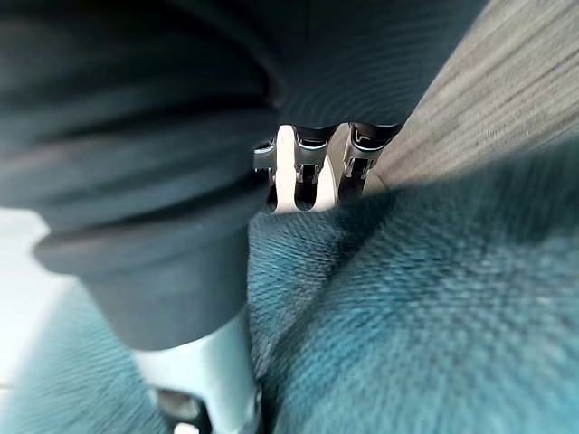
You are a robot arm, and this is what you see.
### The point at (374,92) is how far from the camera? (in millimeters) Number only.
73

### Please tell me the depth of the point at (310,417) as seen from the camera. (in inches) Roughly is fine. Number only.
3

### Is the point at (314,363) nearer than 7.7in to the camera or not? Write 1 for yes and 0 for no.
1

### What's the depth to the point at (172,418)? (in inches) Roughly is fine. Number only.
3

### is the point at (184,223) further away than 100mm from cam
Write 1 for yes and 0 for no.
0

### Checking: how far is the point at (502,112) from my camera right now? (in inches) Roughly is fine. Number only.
22

